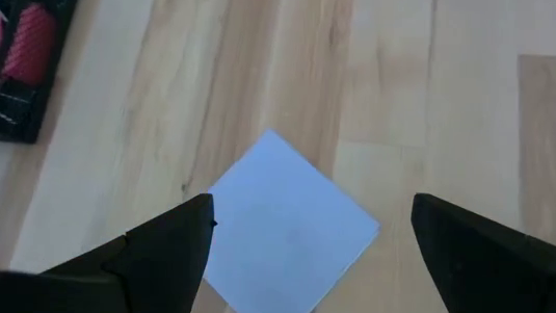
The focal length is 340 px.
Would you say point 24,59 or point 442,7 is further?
point 24,59

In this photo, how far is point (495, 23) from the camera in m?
0.175

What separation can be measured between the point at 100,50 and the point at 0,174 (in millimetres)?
99

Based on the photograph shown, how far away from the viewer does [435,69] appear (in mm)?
175

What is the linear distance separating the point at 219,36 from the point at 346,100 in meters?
0.089

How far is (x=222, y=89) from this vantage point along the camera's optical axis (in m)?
0.196

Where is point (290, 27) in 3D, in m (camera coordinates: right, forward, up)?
(0.008, 0.199, 0.077)

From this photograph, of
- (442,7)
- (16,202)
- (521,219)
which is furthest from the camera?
(16,202)

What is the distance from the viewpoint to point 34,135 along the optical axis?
211mm

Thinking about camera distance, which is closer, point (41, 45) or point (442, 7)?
point (442, 7)

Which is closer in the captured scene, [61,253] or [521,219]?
[521,219]

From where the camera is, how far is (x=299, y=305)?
156mm

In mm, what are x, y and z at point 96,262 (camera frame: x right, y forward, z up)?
(-34, 63, -20)

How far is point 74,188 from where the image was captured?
198 mm

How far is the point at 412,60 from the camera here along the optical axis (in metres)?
0.179

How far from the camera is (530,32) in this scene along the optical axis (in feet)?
0.558

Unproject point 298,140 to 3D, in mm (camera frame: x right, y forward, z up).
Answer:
(11, 180, 8)

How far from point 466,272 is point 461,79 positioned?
4.89 inches

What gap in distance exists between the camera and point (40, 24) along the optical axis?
21.4 centimetres

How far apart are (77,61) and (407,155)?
8.45 inches

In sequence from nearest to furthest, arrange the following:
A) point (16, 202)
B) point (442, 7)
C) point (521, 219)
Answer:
1. point (521, 219)
2. point (442, 7)
3. point (16, 202)

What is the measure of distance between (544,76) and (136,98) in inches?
8.81

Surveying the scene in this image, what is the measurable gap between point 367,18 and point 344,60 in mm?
30
